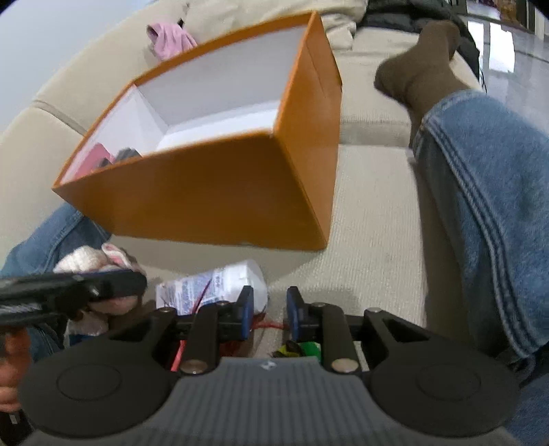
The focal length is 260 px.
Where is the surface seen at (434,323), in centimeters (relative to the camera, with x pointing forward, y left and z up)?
(15.3, -11.8, -6.7)

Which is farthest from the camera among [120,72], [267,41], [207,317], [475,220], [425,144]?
[120,72]

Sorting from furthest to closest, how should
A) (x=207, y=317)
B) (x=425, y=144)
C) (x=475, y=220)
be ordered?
(x=425, y=144)
(x=475, y=220)
(x=207, y=317)

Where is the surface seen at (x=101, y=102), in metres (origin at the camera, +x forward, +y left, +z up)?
(0.408, 0.368, 0.278)

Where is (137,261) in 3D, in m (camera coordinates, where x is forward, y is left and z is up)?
(0.279, 0.164, -0.035)

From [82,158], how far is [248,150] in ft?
0.926

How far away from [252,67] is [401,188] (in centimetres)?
22.8

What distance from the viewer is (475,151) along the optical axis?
0.125 metres

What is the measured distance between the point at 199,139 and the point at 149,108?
4.87 inches

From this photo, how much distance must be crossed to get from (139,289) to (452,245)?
0.246m

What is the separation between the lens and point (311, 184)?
158mm

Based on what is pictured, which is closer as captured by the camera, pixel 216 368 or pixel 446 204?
pixel 216 368

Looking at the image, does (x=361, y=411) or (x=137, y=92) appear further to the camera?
(x=137, y=92)

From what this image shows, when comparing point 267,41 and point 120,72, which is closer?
point 267,41

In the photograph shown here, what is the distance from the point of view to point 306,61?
155 millimetres

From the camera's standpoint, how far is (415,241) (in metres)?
0.188

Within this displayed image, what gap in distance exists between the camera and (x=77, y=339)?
0.196 metres

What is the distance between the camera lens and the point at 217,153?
0.125m

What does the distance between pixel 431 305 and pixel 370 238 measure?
0.076 metres

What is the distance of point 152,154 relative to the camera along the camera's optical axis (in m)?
0.136

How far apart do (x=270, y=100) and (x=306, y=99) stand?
0.630 ft

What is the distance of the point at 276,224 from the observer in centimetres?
18.3

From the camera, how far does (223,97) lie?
33.0 cm
